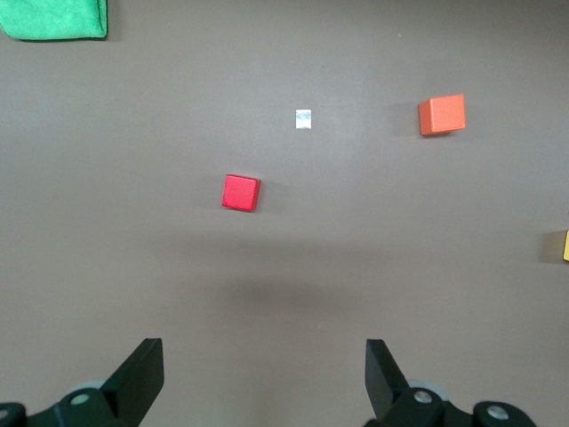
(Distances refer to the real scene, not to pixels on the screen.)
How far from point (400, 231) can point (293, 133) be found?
0.238 meters

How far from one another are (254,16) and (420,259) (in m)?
0.471

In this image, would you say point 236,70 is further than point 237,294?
No

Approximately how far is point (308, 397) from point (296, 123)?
47.7cm

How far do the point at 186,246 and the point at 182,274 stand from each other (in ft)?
0.160

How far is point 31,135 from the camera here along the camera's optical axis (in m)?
0.559

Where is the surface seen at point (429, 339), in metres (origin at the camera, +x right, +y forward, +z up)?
(0.248, 0.595, -0.212)

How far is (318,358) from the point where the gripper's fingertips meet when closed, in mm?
481

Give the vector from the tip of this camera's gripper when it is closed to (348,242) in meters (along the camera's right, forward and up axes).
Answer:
(0.113, 0.411, 0.021)

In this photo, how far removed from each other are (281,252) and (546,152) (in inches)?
18.04

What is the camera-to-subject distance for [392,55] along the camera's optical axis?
53.4 centimetres

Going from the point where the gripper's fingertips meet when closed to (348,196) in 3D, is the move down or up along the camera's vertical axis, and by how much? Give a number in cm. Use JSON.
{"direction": "up", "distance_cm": 9.7}

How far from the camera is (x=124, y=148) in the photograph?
1.835 ft

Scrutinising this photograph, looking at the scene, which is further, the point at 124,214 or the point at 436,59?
the point at 124,214

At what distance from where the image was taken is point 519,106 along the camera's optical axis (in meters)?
0.541

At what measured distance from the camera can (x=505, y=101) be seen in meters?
0.541

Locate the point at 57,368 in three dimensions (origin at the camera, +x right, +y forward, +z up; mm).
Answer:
(-414, 614, -272)

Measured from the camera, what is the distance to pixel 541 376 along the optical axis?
60.1 cm

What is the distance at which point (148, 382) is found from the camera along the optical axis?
135 millimetres

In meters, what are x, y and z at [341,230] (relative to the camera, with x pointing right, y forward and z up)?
(0.090, 0.572, -0.022)

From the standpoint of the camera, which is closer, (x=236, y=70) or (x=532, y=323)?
(x=236, y=70)

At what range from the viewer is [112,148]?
560 mm

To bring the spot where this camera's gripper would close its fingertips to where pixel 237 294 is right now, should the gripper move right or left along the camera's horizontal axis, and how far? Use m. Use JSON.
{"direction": "left", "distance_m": 0.074}

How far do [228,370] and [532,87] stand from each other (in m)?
0.686

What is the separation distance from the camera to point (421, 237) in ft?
1.876
